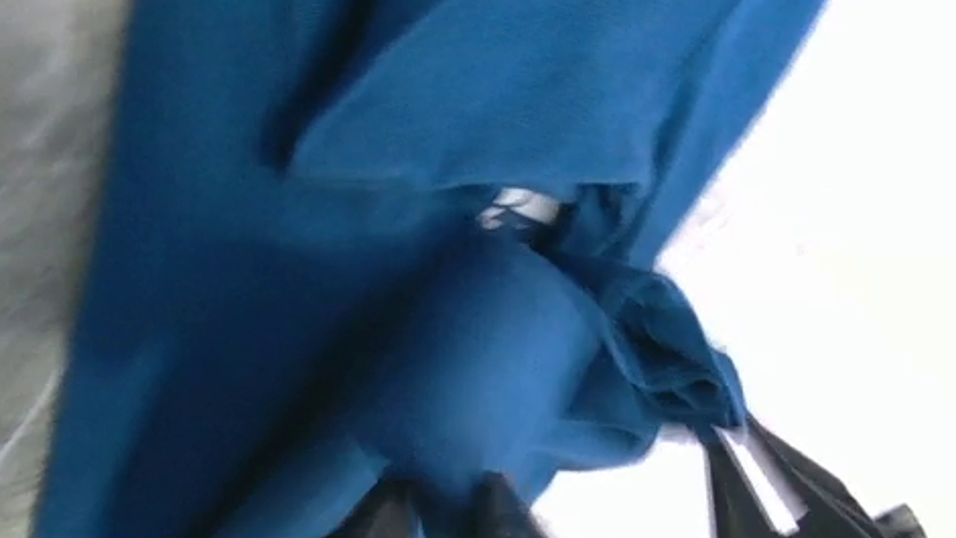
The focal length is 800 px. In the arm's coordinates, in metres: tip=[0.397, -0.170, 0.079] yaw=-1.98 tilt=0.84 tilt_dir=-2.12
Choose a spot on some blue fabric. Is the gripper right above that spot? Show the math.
Blue fabric: at (309, 325)
Going straight down, the gripper lands at: (247, 312)
Error right in the image ≈ 0.013 m
Error up in the image ≈ -0.016 m
Image right, in the arm's axes = (cos(yaw), sin(yaw)) = (cos(-1.98), sin(-1.98)) = (-0.398, -0.917)
Image up, in the arm's axes = (-sin(yaw), cos(yaw)) = (0.917, -0.398)
Move = error right × image right + error up × image up = 0.013 × (-0.398, -0.917) + (-0.016) × (0.917, -0.398) = (-0.020, -0.006) m
New position = tip + move = (0.397, -0.170) + (-0.020, -0.006) = (0.377, -0.176) m
Length of the move = √((-0.020)² + (-0.006)²) = 0.021 m
Lined up (within 0.02 m)? 0.021 ≥ 0.02, so no
